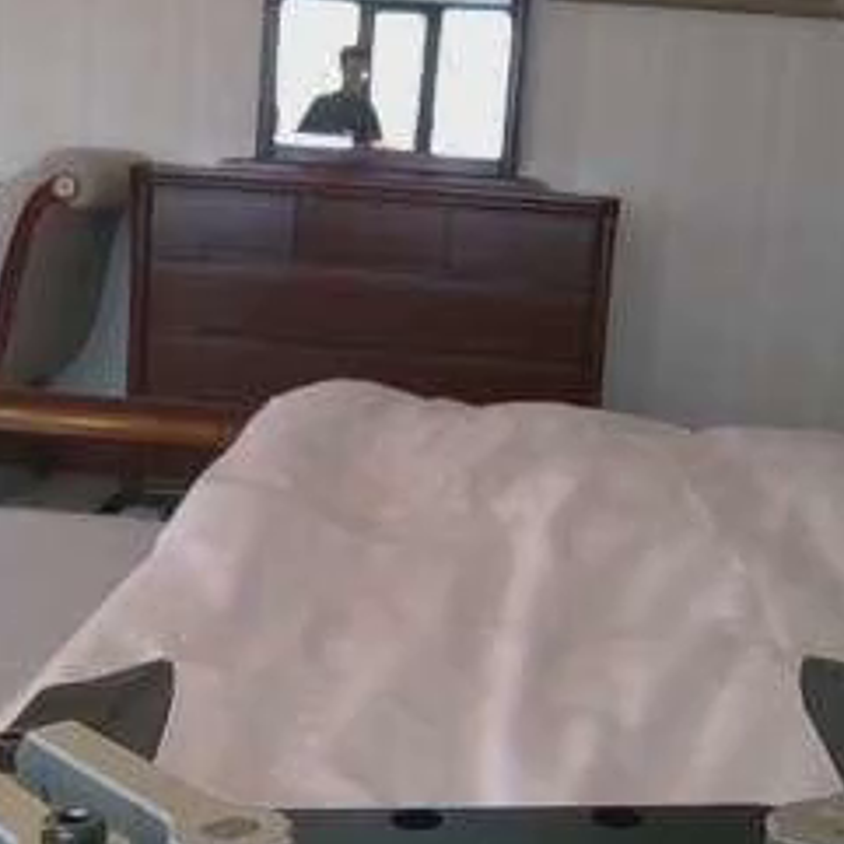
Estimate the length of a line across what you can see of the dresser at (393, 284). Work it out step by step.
Actual span ≈ 113.2 cm
Opposite edges: (135, 282), (607, 286)
Span in the image = √((607 − 135)² + (286 − 282)²) = 472 px
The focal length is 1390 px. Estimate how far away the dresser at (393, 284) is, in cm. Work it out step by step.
Depth = focal length × actual span ÷ span in the image = 1390 × 113.2 ÷ 472 = 333.4 cm
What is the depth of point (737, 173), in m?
3.721
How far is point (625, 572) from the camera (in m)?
1.091
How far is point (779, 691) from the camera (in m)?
0.862
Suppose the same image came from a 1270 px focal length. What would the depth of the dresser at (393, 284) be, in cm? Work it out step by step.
Depth = focal length × actual span ÷ span in the image = 1270 × 113.2 ÷ 472 = 304.6 cm
